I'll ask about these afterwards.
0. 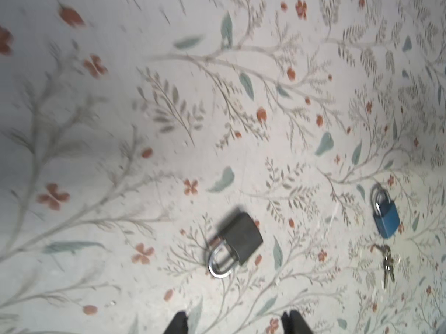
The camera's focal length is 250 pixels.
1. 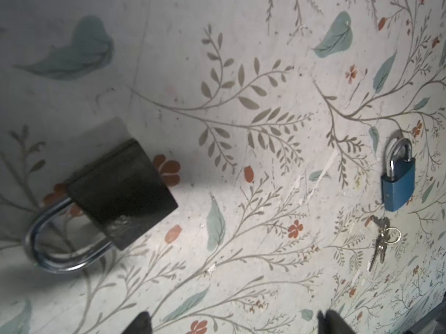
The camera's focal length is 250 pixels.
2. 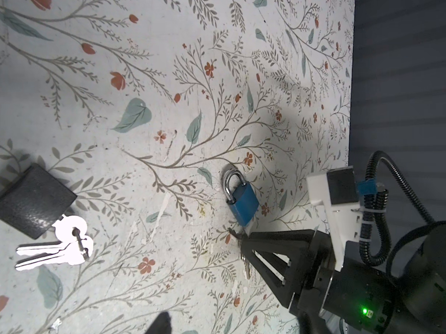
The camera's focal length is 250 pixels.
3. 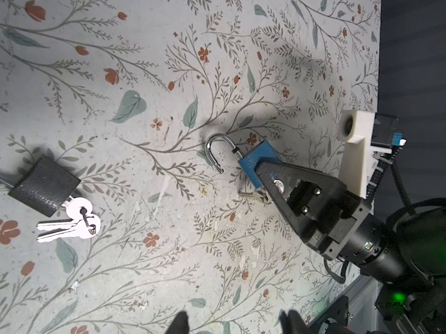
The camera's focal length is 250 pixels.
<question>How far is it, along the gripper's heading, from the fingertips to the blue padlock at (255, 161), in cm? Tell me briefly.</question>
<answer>Around 19.4 centimeters to go.</answer>
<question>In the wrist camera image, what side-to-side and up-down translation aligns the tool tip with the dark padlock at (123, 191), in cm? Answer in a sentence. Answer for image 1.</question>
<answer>Adjust 4.1 centimeters to the left and 4.4 centimeters up.</answer>
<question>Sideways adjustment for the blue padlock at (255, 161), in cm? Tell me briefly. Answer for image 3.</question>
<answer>Just about 2.5 centimeters to the right.</answer>
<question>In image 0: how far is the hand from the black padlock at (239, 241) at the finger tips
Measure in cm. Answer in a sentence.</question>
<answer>It's 10.6 centimeters.</answer>
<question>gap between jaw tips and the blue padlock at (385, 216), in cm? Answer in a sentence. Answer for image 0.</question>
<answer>I'd put it at 29.8 centimeters.</answer>
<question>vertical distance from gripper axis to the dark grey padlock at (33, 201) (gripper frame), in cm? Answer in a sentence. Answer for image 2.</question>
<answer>Shift 1.7 centimeters up to line up.</answer>
